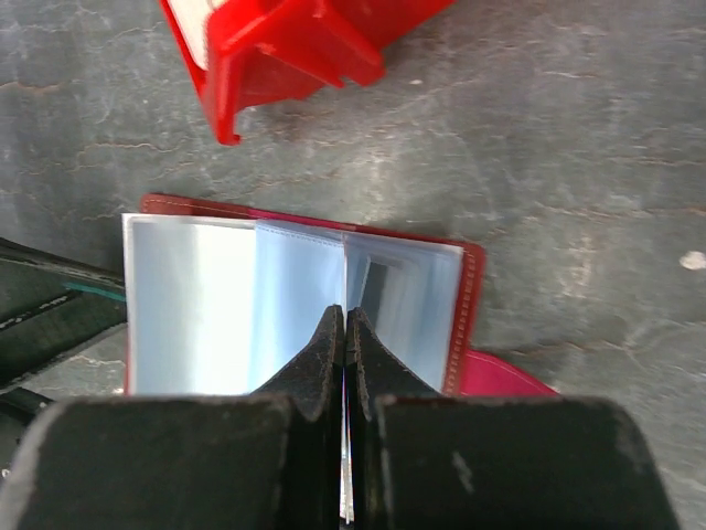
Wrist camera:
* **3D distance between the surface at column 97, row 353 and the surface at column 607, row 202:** 261 millimeters
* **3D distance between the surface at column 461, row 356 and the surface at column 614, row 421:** 142 millimeters
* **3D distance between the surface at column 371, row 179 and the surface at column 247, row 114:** 62 millimeters
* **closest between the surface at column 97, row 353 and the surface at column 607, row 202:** the surface at column 607, row 202
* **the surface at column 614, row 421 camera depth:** 33 millimeters
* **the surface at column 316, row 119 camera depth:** 175 millimeters
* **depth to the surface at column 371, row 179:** 172 millimeters
